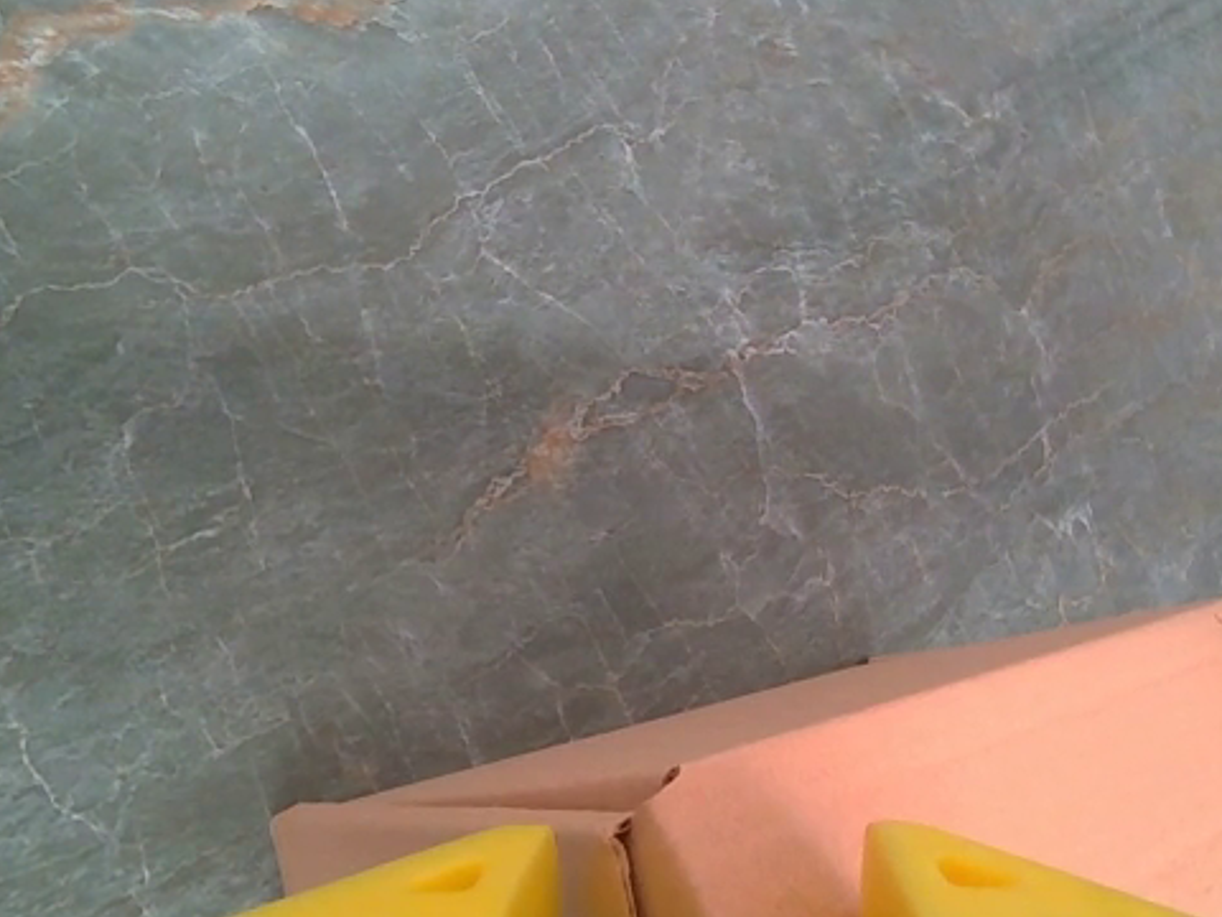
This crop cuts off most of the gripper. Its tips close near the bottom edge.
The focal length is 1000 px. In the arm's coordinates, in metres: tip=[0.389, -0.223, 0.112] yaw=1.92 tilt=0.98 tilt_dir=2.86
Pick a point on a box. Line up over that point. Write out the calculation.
Box: pixel (1011, 778)
Going straight down, the gripper lands at: (705, 872)
Error right in the picture: about 0.042 m
Error up in the picture: about 0.008 m
Picture right, in the arm's axes = (cos(yaw), sin(yaw)) = (cos(1.92), sin(1.92)) = (-0.342, 0.940)
Picture up, in the arm's axes = (-sin(yaw), cos(yaw)) = (-0.940, -0.342)
Move = error right * picture right + error up * picture up = 0.042 * (-0.342, 0.940) + 0.008 * (-0.940, -0.342) = (-0.022, 0.037) m
Target = tip + move = (0.389, -0.223) + (-0.022, 0.037) = (0.367, -0.186) m
Distance to move = sqrt((-0.022)^2 + 0.037^2) = 0.043 m
Lined up to begin with (within 0.02 m)? 0.043 >= 0.02, so no
